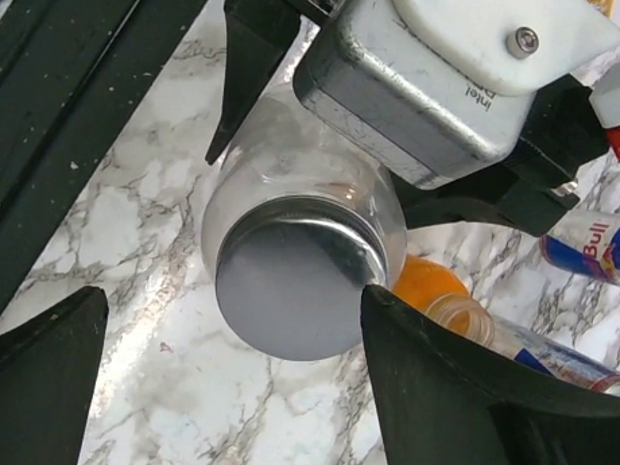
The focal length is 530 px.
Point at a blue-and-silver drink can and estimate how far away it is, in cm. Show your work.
Location: (619, 250)
Opposite edges: (608, 281), (619, 215)
Size in the image = sqrt((619 - 608)^2 + (281 - 215)^2) = 67 px
Real size ≈ 4.9 cm
Depth = focal length * real size / size in the image = 530 * 4.9 / 67 = 38.8 cm
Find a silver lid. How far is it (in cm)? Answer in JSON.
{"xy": [298, 260], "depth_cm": 15.4}
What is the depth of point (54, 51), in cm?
34.5
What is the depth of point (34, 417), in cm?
10.0
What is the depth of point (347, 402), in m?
0.425
